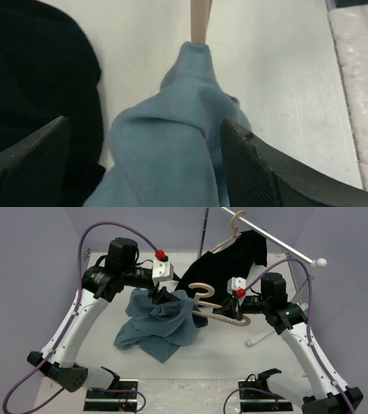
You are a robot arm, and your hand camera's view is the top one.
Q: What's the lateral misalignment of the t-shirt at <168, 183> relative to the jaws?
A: Right by 1.2 centimeters.
